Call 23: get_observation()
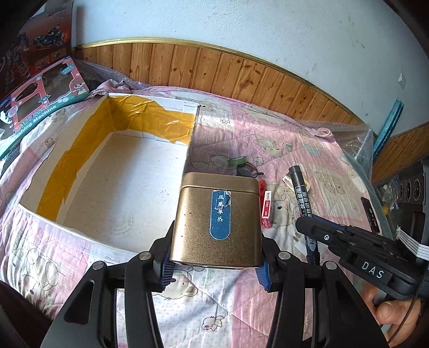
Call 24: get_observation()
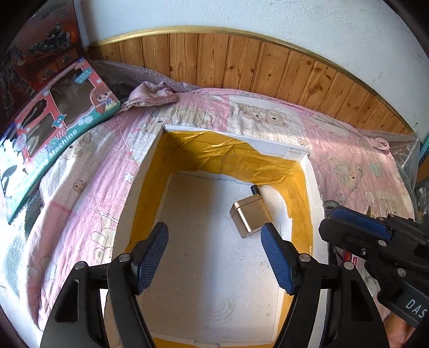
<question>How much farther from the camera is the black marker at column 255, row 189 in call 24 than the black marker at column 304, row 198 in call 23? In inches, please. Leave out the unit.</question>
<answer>5.8</answer>
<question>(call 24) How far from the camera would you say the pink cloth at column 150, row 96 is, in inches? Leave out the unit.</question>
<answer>15.2</answer>
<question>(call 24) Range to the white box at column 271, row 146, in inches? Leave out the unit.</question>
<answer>9.0</answer>
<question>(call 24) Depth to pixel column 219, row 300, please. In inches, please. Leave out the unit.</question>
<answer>8.1</answer>
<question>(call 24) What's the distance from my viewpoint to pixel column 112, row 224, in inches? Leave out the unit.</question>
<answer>9.9</answer>
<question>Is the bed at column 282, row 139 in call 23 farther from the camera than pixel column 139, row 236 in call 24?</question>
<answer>yes</answer>
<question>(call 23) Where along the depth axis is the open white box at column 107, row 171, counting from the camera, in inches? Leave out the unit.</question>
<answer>11.7</answer>
